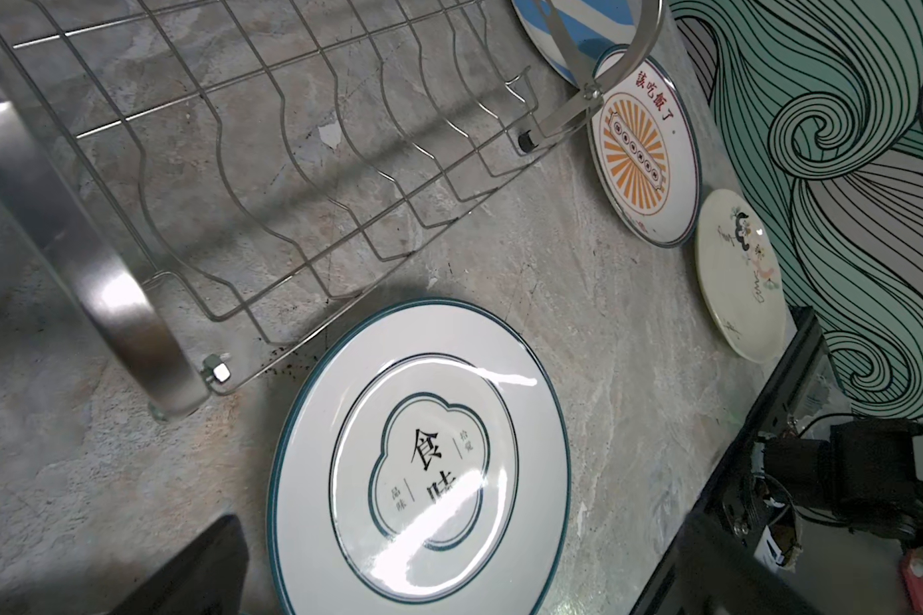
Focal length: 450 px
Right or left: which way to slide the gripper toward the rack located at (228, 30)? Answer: Left.
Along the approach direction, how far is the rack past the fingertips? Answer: 23.7 cm.
